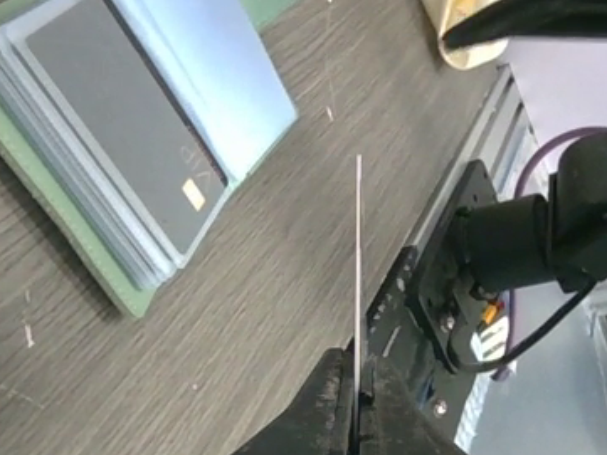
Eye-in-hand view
(1) Let me know the depth of the spot at pixel x=443, y=103. Use centimetres. Round it. Just the number.
Solution: 57
(2) Depth estimate for the spot at pixel x=17, y=334, please. Use centimetres. Round it. Just the number.
Solution: 22
(3) If I'm looking through this camera, how far away is the spot at pixel x=469, y=345 in centimetres? Round it. Just the number.
Solution: 48
(4) If I drew a straight line from the spot at pixel x=323, y=400 to the spot at pixel x=469, y=345, how long would it be in centimetres? Round it. Just the number.
Solution: 39
(5) camera to the spot at pixel x=389, y=299 distance pls
Use centimetres. Round it. Just the number.
Solution: 42
(6) What's the range from the camera to the spot at pixel x=291, y=353 in centimetres? Round it. Just the number.
Solution: 33
